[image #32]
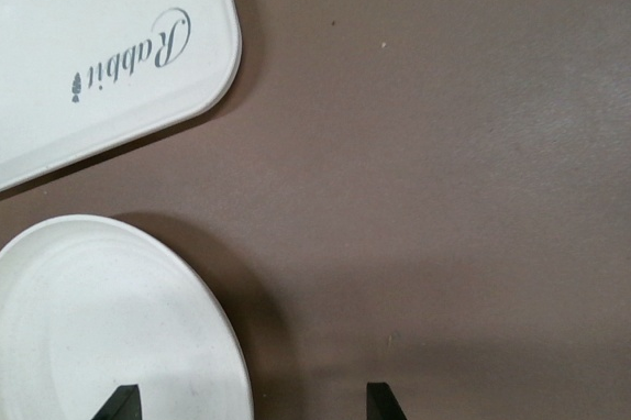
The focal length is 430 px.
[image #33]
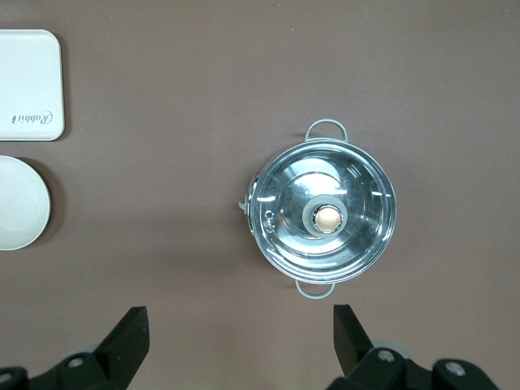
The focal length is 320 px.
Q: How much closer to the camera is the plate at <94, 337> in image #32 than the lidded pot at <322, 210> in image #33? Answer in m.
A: 0.218 metres
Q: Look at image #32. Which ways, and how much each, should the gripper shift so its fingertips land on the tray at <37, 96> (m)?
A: left: 0.139 metres / up: 0.136 metres / forward: 0.113 metres
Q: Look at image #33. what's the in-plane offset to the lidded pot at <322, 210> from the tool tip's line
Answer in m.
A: right: 0.105 metres / up: 0.002 metres
